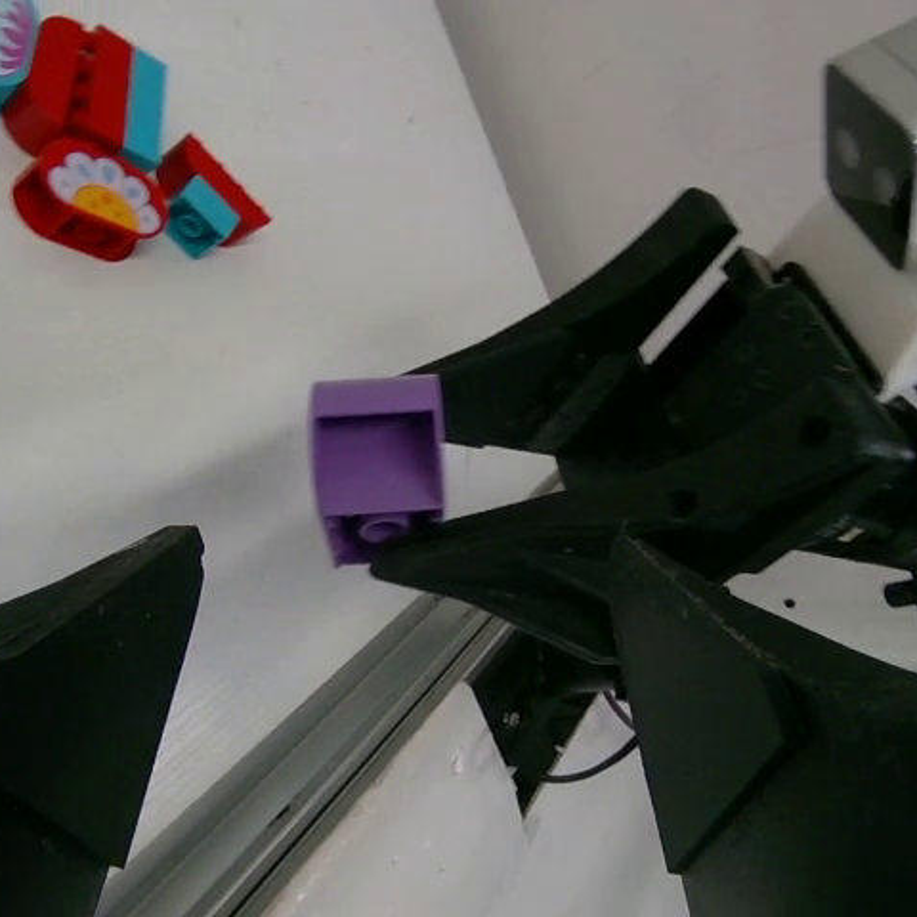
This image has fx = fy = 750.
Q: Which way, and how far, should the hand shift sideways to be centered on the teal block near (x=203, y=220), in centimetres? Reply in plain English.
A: Laterally, the teal block near (x=203, y=220) lies away from the gripper tips by 11.8 centimetres to the left.
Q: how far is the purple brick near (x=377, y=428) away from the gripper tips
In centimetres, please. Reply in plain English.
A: The distance separating the purple brick near (x=377, y=428) from the fingertips is 4.5 centimetres.
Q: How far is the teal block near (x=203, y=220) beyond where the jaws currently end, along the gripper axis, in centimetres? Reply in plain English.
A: Along where the gripper points, the separation between its tips and the teal block near (x=203, y=220) is 27.3 centimetres.
